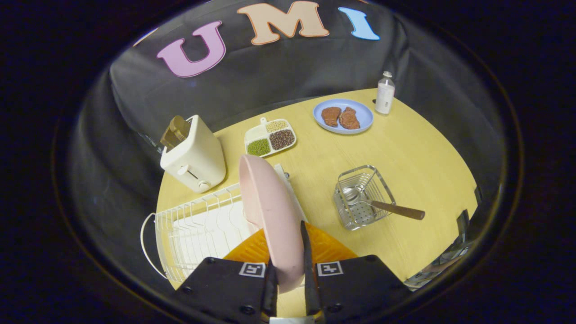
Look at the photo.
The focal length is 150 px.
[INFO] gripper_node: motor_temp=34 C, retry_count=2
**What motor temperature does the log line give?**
34 C

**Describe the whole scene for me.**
A gripper is holding a pink dish above a white wire dish rack on a yellow table. Around it are a toaster, a divided dish of small food items, a blue plate with brown pieces on it, a small bottle and a metal basket with a utensil in it. Colourful letters hang on the dark backdrop behind the table.

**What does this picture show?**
It shows a gripper holding a pink dish over a dish rack on a yellow table set with kitchen items.

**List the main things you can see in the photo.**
Toaster, dish rack, pink dish, blue plate, divided dish, wire basket, utensil, bottle, letters

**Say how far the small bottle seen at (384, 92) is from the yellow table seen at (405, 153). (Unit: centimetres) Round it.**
26

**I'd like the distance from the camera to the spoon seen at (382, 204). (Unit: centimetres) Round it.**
19

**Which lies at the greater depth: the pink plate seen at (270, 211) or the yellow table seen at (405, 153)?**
yellow table

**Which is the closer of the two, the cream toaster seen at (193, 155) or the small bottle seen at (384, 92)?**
cream toaster

